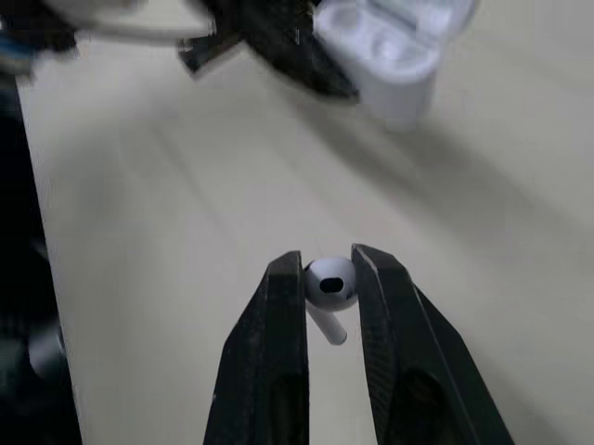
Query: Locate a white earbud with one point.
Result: (329,284)
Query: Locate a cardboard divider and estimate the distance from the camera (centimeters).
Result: I don't see the cardboard divider anywhere in the frame.
